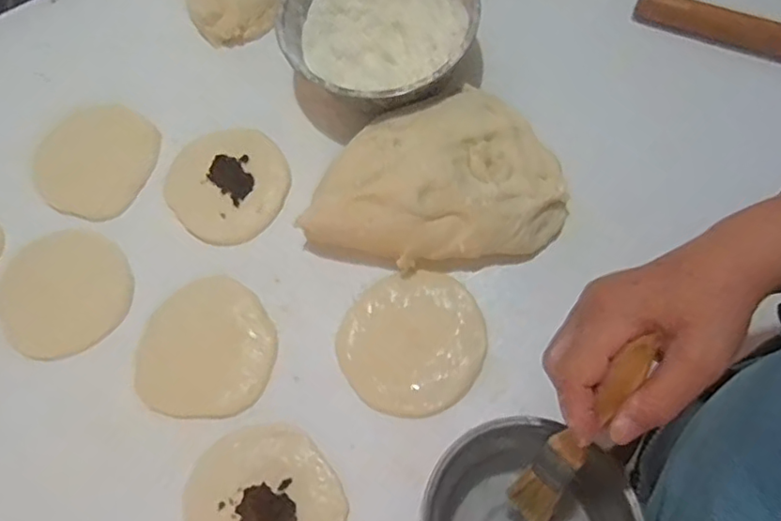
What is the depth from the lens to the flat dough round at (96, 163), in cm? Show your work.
Opposite edges: (33, 158), (158, 158)
Physical size across the view ≈ 13.5 cm
Apparent size = 158 - 33 = 125 px
Focal length ≈ 590 px
Distance = focal length × physical size / apparent size = 590 × 13.5 / 125 = 63.7 cm
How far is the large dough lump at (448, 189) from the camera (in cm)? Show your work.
Opposite edges: (300, 217), (567, 215)
Physical size across the view ≈ 26.1 cm
Apparent size = √((567 - 300)² + (217 - 215)²) = 267 px
Distance = focal length × physical size / apparent size = 590 × 26.1 / 267 = 57.7 cm
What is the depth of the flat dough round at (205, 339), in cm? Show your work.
Opposite edges: (136, 347), (277, 347)
Physical size across the view ≈ 13.3 cm
Apparent size = 277 - 136 = 141 px
Distance = focal length × physical size / apparent size = 590 × 13.3 / 141 = 55.7 cm
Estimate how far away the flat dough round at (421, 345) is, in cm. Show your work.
Opposite edges: (335, 344), (488, 344)
Physical size across the view ≈ 14.0 cm
Apparent size = 488 - 335 = 153 px
Distance = focal length × physical size / apparent size = 590 × 14.0 / 153 = 54.0 cm
